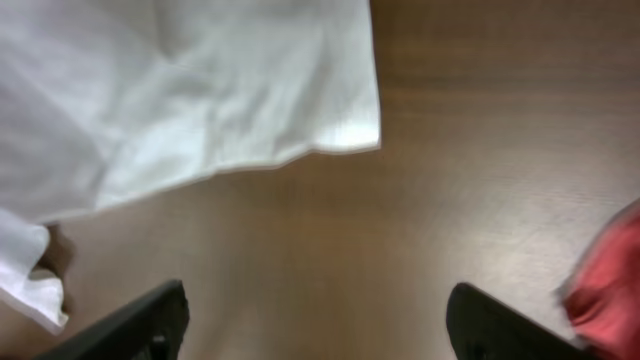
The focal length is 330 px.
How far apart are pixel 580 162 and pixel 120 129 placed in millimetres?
245

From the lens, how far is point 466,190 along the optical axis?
160 millimetres

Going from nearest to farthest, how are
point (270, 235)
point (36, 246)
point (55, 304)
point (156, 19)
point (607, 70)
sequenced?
point (607, 70) < point (156, 19) < point (270, 235) < point (36, 246) < point (55, 304)

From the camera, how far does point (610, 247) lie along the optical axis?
155mm

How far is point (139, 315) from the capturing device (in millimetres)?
71

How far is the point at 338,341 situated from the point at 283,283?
5.9 cm

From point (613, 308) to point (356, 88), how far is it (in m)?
0.175

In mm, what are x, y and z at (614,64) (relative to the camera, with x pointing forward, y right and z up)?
(125, 116, 45)

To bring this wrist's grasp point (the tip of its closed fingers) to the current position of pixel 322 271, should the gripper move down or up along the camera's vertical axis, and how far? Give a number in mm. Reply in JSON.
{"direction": "down", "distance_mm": 23}

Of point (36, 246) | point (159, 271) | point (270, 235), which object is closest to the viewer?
point (270, 235)

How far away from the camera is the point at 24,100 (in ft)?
0.677

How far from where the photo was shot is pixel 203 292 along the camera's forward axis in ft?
0.791

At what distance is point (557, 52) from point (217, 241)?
0.677 ft

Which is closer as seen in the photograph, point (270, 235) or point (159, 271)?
point (270, 235)

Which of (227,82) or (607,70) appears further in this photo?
(227,82)

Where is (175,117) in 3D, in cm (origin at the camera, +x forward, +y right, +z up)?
(18.4, -8.1, 3.5)

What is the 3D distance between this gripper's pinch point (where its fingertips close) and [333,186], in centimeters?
8.9

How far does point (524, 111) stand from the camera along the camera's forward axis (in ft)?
0.458

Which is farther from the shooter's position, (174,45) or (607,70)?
(174,45)

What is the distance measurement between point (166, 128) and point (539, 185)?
199mm

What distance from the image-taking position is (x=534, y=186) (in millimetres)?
152

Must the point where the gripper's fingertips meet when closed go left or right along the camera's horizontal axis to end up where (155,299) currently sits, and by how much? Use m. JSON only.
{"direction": "left", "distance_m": 0.039}

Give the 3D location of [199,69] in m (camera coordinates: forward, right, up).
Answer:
(0.169, -0.061, 0.057)

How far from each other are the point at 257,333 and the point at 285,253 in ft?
0.277

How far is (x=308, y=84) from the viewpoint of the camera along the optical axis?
15.8 centimetres

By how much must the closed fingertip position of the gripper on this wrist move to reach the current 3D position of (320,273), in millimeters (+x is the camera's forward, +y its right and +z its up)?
(111, 2, -25)

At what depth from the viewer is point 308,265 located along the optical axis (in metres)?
0.205
